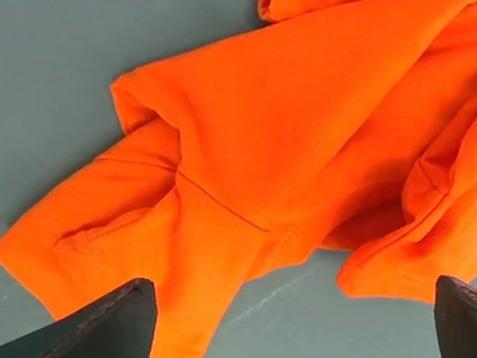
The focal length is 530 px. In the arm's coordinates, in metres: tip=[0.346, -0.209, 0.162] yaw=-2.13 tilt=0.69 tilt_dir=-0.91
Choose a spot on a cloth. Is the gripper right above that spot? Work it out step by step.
Cloth: at (457, 54)
Where the gripper would land: (238, 221)
Gap right in the image ≈ 0.110 m
Gap up in the image ≈ 0.075 m
Image right, in the arm's axes = (cos(yaw), sin(yaw)) = (cos(-2.13), sin(-2.13)) = (-0.531, -0.848)
Image up, in the arm's axes = (-sin(yaw), cos(yaw)) = (0.848, -0.531)
Move = gap right · image right + gap up · image up = 0.110 · (-0.531, -0.848) + 0.075 · (0.848, -0.531) = (0.005, -0.133) m
Goal = tip + move = (0.346, -0.209) + (0.005, -0.133) = (0.351, -0.342) m
Distance to move = √(0.005² + (-0.133)²) = 0.133 m
Lined up (within 0.02 m)? 0.133 ≥ 0.02, so no
